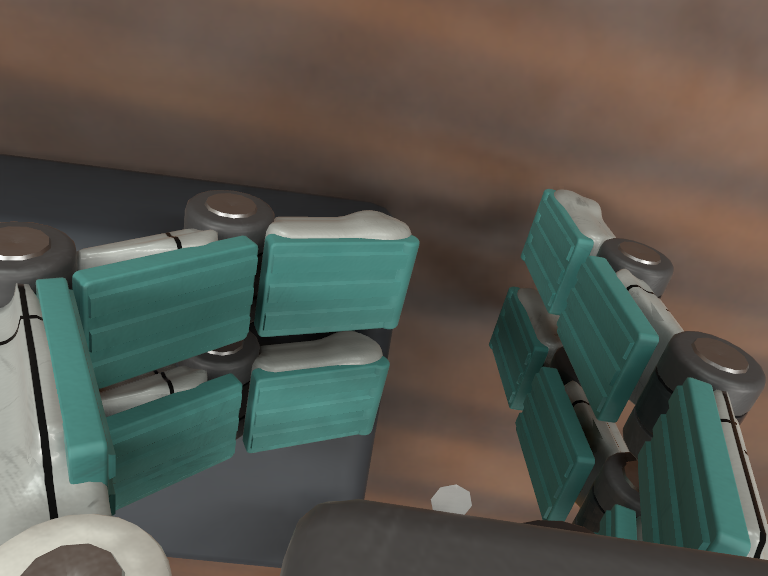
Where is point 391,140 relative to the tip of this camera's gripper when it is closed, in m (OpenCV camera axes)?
(0.000, -0.036, 0.013)

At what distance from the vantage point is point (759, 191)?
16.8cm

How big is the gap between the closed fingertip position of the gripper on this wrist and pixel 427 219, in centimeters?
3.0

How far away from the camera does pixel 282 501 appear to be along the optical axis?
0.16 meters

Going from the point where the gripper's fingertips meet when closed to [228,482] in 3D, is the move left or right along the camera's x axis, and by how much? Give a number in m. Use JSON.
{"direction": "left", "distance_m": 0.040}

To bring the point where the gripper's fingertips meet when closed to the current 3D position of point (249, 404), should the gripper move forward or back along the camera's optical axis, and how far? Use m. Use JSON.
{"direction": "back", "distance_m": 0.027}

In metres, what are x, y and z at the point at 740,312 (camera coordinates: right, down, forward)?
(0.102, 0.007, 0.186)

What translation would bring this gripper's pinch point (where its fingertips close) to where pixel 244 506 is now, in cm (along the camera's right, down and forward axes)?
(-3.7, 5.7, 1.6)

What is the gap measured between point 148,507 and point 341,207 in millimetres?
91

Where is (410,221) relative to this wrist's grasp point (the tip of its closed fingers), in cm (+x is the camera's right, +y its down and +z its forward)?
(0.5, -1.6, 2.4)

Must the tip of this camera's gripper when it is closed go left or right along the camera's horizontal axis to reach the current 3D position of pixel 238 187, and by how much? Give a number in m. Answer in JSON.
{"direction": "left", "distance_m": 0.038}

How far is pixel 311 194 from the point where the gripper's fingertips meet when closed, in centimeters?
3.3

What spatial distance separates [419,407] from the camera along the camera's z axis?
20.6cm

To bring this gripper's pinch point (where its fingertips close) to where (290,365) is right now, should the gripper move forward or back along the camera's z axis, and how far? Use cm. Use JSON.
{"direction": "back", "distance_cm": 2.7}

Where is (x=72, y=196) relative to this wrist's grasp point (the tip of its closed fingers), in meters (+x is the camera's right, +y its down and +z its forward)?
(-0.071, -0.019, -0.006)

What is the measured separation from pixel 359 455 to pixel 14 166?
0.11 meters

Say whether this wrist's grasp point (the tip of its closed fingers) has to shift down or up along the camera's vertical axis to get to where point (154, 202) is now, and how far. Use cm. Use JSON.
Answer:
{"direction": "up", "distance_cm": 1.8}

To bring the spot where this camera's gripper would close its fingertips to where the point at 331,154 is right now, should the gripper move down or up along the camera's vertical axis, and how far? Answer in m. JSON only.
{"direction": "up", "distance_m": 0.032}

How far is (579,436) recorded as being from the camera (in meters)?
0.12

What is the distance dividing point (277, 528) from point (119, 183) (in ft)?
0.31
